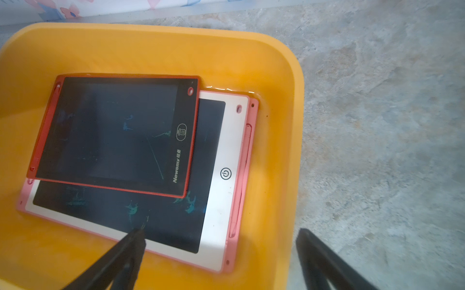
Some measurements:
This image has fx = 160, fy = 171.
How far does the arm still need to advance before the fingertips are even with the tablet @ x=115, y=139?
127 mm
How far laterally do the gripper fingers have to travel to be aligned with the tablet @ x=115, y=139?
141 mm left
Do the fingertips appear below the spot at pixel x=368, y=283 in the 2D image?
no
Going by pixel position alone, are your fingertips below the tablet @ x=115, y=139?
yes
